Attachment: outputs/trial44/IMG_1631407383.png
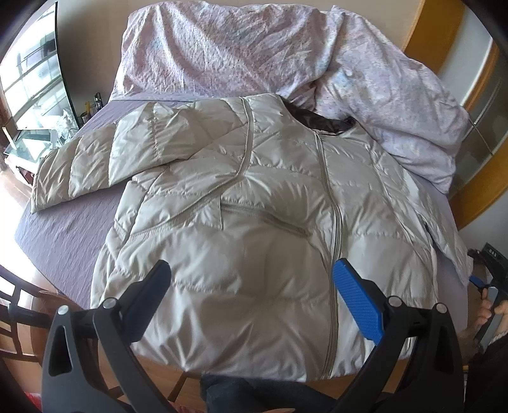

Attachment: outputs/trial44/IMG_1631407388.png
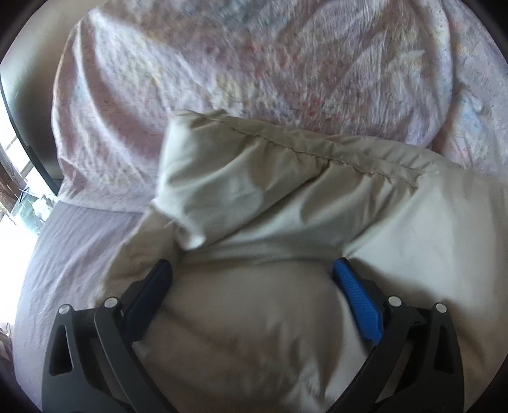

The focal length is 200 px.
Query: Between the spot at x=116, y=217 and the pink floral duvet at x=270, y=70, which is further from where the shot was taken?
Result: spot at x=116, y=217
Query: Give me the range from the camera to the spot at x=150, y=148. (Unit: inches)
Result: 6.5
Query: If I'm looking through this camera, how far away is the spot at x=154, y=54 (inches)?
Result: 4.2
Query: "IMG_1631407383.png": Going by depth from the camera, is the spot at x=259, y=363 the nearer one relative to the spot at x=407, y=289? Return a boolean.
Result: True
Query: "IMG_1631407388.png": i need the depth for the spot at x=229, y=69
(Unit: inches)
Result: 4.3
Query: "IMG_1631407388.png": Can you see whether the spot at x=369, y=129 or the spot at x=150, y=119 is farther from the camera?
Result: spot at x=150, y=119
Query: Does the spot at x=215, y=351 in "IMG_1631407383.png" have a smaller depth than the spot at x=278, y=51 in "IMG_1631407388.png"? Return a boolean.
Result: False
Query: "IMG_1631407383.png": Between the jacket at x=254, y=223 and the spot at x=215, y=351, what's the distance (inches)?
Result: 5.4
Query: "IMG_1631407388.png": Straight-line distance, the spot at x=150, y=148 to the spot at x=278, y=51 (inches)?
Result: 5.6
